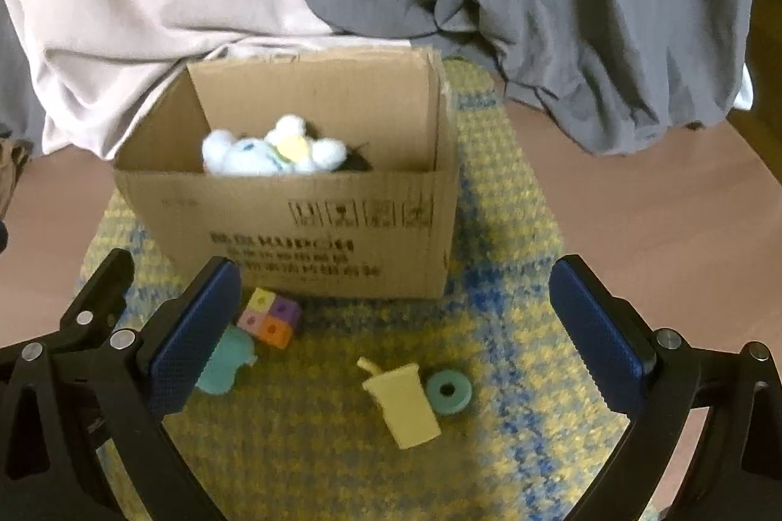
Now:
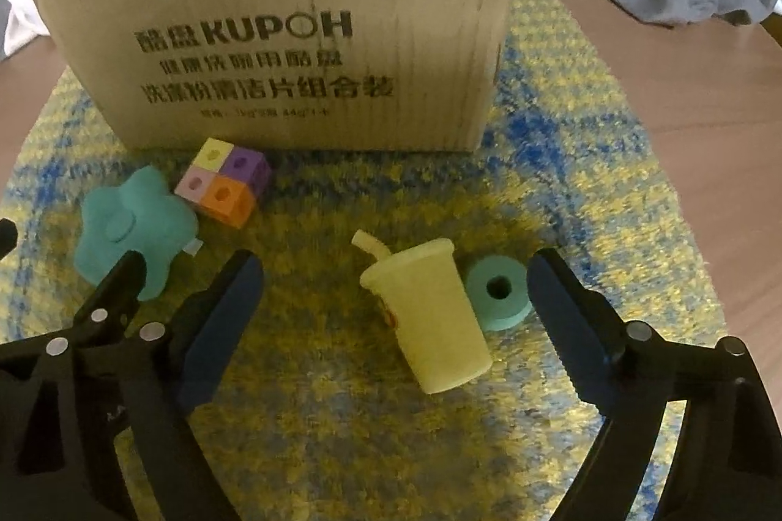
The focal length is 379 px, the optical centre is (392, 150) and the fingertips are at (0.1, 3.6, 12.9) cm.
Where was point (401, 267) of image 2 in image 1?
[386, 380]
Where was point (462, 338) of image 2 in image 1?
[421, 420]
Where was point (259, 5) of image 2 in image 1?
[296, 233]
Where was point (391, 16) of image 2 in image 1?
[377, 243]
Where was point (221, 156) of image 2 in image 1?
[267, 302]
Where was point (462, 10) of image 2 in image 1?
[418, 240]
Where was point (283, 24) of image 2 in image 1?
[311, 243]
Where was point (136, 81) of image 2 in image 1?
[207, 253]
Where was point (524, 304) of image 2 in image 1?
[463, 397]
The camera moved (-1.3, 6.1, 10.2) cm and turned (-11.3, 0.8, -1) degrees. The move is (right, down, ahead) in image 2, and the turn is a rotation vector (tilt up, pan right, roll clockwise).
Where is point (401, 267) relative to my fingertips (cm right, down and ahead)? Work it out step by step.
Same point in image 1: (386, 380)
Lens distortion: too large to triangulate
Estimated depth ≈ 13.5 cm
Right of the camera ≈ 0.4 cm
Down from the camera ≈ 4.3 cm
From the fingertips = (right, down, depth) - fingertips = (0.4, 4.3, 13.5) - (0.1, 3.6, 12.9) = (0.3, 0.7, 0.6) cm
Between the fingers? yes
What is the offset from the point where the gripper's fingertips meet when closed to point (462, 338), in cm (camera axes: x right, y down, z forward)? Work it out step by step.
Same point in image 1: (421, 420)
Lens distortion: noticeable, but triangulation still works here
Corrected for the turn = (421, 420) rotated by (11.3, -0.8, 1) degrees = (409, 320)
Disparity in x = 409 - 462 = -53 px
Pixels from centre = 409 - 392 = 17 px
Depth = (focal length × move right - pixels from centre × move ahead) / disparity = (379 × (-1.3) - 17 × 10.2) / (-53) = (-492.7 - 173.4) / (-53) = -666.1 / (-53) = 12.6 cm
Right of the camera ≈ 2.6 cm
Down from the camera ≈ 7.0 cm
From the fingertips = (right, down, depth) - fingertips = (2.6, 7.0, 12.6) - (0.1, 3.6, 12.9) = (2.5, 3.4, -0.3) cm
Between the fingers? no
